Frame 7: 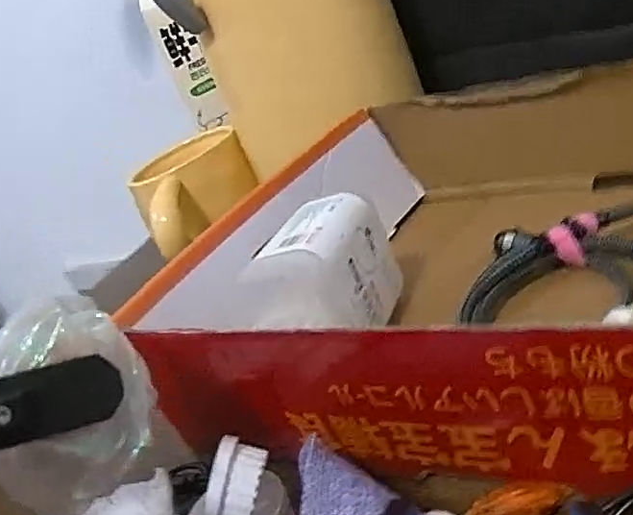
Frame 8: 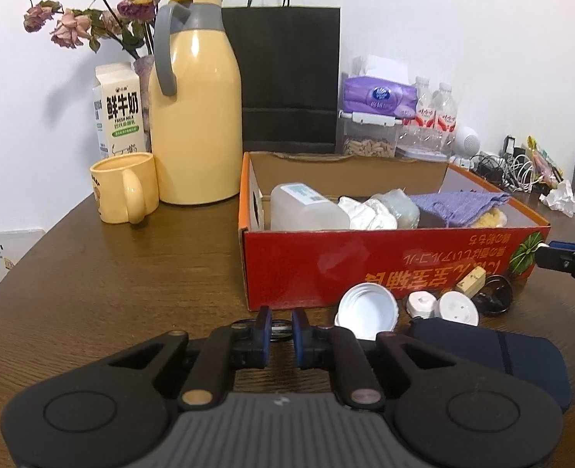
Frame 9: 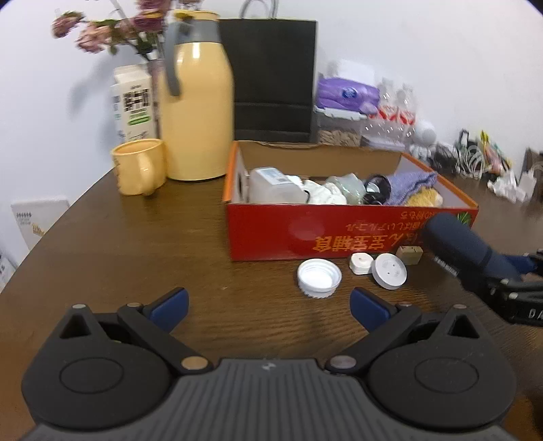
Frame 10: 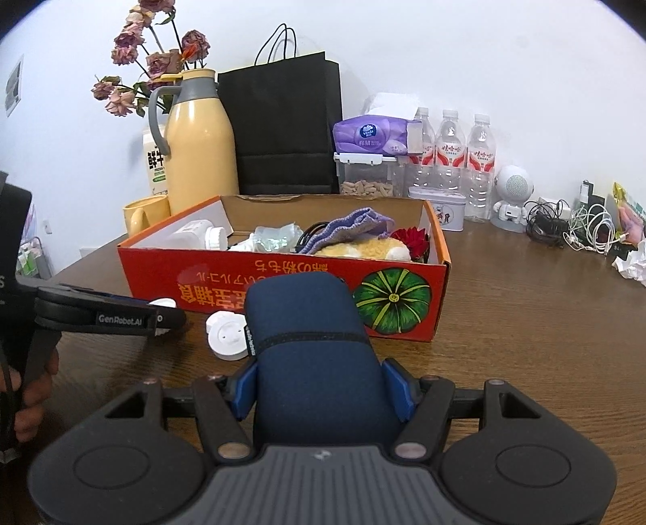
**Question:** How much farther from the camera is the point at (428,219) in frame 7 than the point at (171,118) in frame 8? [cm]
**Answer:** 9.6 centimeters.

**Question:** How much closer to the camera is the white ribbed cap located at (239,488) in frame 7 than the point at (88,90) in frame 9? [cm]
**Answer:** 29.7 centimeters.

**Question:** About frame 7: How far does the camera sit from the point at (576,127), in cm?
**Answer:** 37.3 centimeters.

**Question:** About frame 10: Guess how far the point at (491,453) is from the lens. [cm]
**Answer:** 5.0 centimeters.

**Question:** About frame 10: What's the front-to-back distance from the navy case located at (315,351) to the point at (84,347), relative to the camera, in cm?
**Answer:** 10.6 centimeters.

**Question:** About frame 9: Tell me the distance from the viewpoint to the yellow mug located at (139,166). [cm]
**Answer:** 34.3 centimeters.

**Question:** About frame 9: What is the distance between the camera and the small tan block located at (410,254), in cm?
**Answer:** 26.0 centimeters.

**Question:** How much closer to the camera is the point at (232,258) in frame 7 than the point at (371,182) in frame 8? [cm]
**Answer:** 6.7 centimeters.

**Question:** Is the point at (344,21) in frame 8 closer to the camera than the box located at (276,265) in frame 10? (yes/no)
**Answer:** No.

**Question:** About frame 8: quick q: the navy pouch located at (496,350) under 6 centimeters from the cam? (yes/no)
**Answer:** No.

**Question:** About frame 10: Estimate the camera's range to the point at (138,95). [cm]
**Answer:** 51.2 centimeters.

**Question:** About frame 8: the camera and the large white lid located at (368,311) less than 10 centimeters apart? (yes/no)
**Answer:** No.

